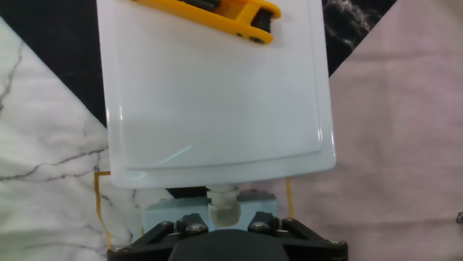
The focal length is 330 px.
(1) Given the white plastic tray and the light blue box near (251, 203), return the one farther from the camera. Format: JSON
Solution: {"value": "light blue box"}
